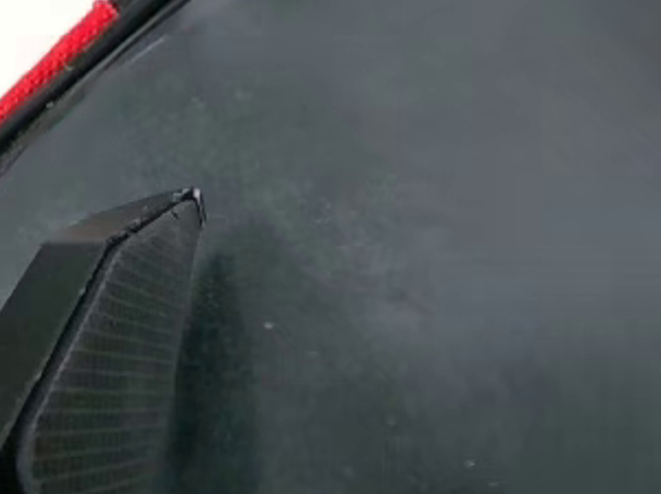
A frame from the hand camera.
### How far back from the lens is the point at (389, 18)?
124 mm

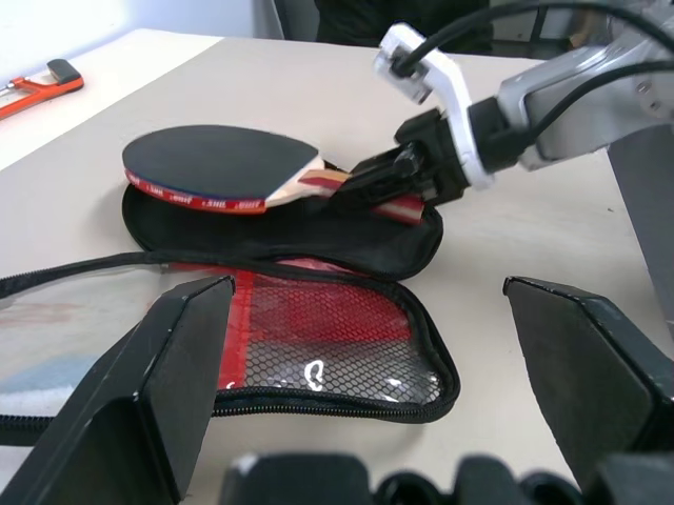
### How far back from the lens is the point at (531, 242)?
327 mm

